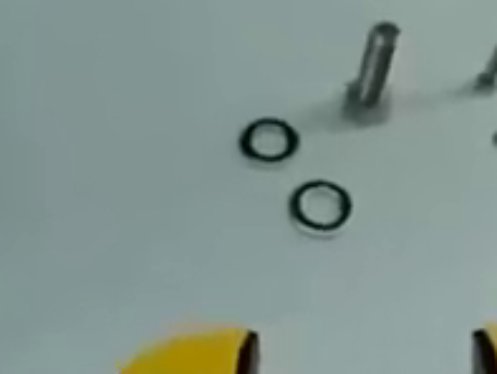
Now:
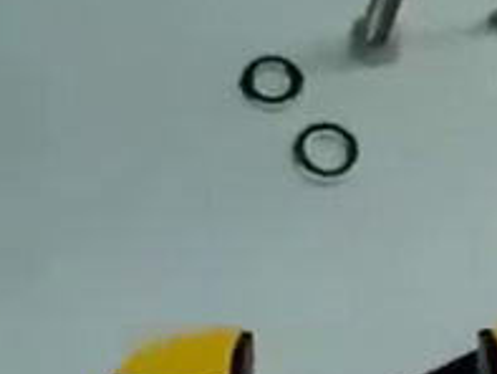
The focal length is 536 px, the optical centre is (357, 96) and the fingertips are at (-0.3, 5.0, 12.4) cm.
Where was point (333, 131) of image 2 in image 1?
[327, 188]
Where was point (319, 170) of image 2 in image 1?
[313, 224]
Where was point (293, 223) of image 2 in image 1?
[289, 273]
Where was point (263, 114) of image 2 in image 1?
[260, 173]
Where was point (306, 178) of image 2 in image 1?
[301, 231]
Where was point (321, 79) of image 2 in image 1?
[316, 139]
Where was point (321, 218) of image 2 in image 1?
[316, 269]
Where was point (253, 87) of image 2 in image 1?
[251, 147]
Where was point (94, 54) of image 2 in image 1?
[100, 114]
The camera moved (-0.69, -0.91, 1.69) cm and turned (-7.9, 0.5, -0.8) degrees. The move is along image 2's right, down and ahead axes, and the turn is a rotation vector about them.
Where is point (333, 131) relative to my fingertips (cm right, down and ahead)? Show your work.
Same point in image 1: (327, 188)
Lens distortion: small
Corrected for the turn = (327, 188) rotated by (7.9, -0.5, 0.8) degrees = (322, 113)
Shift in y = 113 − 131 = -18 px
Pixels from centre = 113 − 96 = 17 px
Depth = (focal length × move down − pixels from centre × move ahead) ÷ shift = (536 × (-0.91) − 17 × 1.69) ÷ (-18) = (-487.76 − 28.73) ÷ (-18) = -516.49 ÷ (-18) = 28.7 cm
Right of the camera = (x − centre x) × depth ÷ focal length = (333 − 357) × 28.7 ÷ 536 = -1.3 cm
Down from the camera = (y − centre y) × depth ÷ focal length = (131 − 96) × 28.7 ÷ 536 = 1.9 cm
Offset = (right, down, depth) − fingertips = (-1.3, 1.9, 28.7) − (-0.3, 5.0, 12.4) = (-1.0, -3.1, 16.3) cm
Is that point where the fingertips would close? no
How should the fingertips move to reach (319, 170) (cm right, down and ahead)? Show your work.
Same point in image 1: (313, 224)
Lens distortion: too large to triangulate
Depth by eye ≈ 27.8 cm
Right of the camera = (x − centre x) × depth ÷ focal length = (319 − 357) × 27.8 ÷ 536 = -2.0 cm
Down from the camera = (y − centre y) × depth ÷ focal length = (170 − 96) × 27.8 ÷ 536 = 3.8 cm
Offset = (right, down, depth) − fingertips = (-2.0, 3.8, 27.8) − (-0.3, 5.0, 12.4) = (-1.7, -1.2, 15.4) cm
Is that point where the fingertips would close? no
